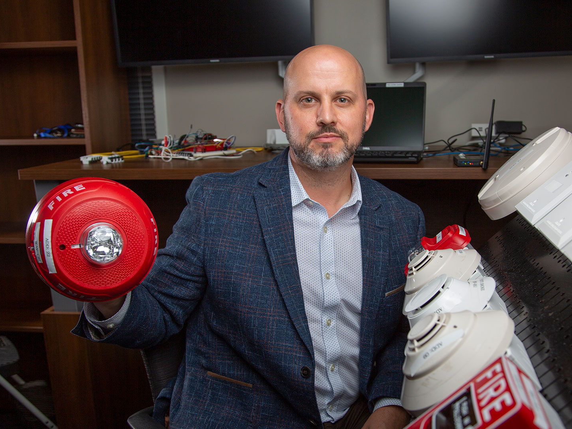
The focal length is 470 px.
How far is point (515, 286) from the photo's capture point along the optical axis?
0.78 meters

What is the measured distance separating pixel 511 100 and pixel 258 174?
4.69 ft

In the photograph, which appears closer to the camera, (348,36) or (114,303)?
(114,303)

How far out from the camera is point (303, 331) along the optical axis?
109cm

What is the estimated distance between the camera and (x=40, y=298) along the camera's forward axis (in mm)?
2550

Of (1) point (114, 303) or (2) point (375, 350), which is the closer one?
(1) point (114, 303)

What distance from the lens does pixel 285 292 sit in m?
1.11

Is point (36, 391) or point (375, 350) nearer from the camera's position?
point (375, 350)

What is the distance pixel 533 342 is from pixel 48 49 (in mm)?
2247

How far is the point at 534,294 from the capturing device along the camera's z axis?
2.33 feet

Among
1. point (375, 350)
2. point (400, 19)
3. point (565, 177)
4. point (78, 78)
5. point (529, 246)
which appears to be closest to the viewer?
point (565, 177)

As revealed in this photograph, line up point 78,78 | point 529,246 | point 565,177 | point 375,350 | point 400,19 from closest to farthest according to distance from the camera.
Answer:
1. point 565,177
2. point 529,246
3. point 375,350
4. point 400,19
5. point 78,78

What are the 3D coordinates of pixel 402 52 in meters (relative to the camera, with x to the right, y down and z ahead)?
(0.51, -0.71, 2.03)

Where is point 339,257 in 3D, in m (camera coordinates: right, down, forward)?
(0.14, 0.11, 1.22)

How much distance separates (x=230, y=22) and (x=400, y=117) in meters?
0.88

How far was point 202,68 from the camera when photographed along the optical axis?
237 cm

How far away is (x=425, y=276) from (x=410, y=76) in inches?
63.6

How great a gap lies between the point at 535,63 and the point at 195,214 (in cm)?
172

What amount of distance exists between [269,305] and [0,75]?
6.75 feet

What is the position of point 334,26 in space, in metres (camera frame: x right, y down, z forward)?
(0.23, -0.87, 2.18)

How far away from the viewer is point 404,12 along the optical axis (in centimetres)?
199

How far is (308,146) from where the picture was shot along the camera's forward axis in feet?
4.03

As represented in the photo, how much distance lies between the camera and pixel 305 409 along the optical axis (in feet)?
3.70
